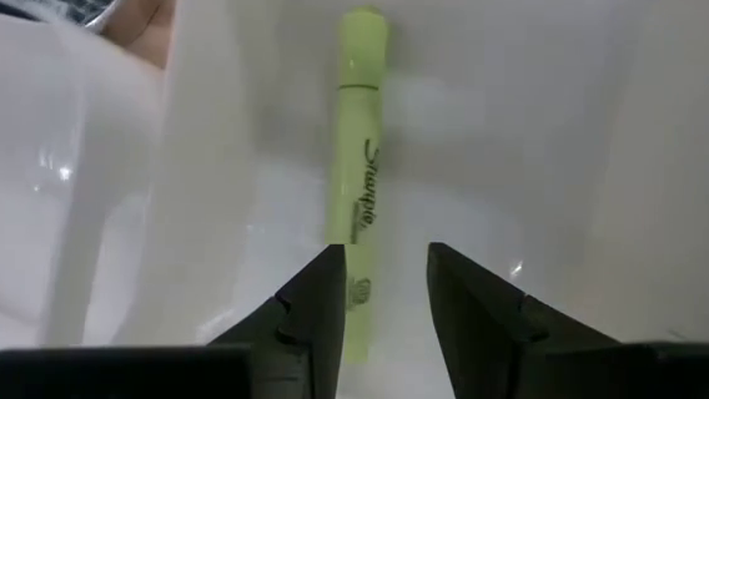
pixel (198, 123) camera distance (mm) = 119
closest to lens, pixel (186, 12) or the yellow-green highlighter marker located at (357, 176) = pixel (186, 12)
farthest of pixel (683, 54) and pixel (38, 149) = pixel (38, 149)
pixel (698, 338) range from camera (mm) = 134
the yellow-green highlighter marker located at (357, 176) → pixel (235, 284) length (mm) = 72
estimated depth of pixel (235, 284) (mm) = 165
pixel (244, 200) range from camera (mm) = 158
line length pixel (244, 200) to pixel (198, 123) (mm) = 46
